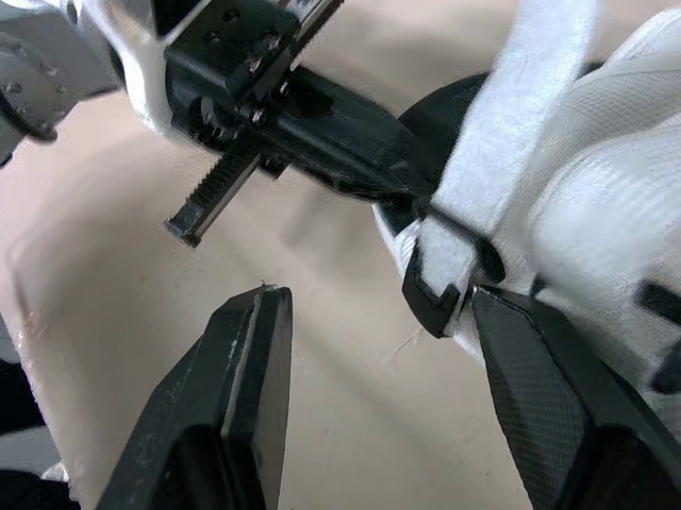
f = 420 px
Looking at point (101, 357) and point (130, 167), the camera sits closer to point (101, 357).
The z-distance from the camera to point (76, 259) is 245 millimetres.
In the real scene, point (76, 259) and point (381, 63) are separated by 207 millimetres, point to point.
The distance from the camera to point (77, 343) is 216 millimetres.
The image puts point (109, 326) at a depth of 211 millimetres.
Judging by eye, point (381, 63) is 207 millimetres from the camera.
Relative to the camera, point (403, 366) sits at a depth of 144 millimetres.
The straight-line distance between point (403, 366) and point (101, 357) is 155 millimetres.
